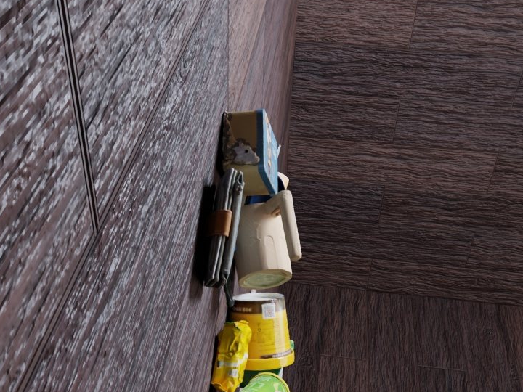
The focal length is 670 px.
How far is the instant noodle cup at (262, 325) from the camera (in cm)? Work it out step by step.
Edge pixels: (261, 292), (261, 371)
True size ≈ 13.6 cm
Size in pixels = 371 - 292 = 79 px
Depth = focal length * true size / size in pixels = 670 * 13.6 / 79 = 115.3 cm
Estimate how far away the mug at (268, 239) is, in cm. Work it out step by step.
Edge pixels: (280, 191), (280, 285)
True size ≈ 13.6 cm
Size in pixels = 285 - 191 = 94 px
Depth = focal length * true size / size in pixels = 670 * 13.6 / 94 = 96.9 cm
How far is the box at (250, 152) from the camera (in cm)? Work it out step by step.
Edge pixels: (250, 110), (250, 195)
True size ≈ 11.8 cm
Size in pixels = 195 - 110 = 85 px
Depth = focal length * true size / size in pixels = 670 * 11.8 / 85 = 93.0 cm
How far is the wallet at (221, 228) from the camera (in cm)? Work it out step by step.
Edge pixels: (233, 168), (213, 287)
True size ≈ 14.2 cm
Size in pixels = sqrt((233 - 213)^2 + (287 - 168)^2) = 121 px
Depth = focal length * true size / size in pixels = 670 * 14.2 / 121 = 78.6 cm
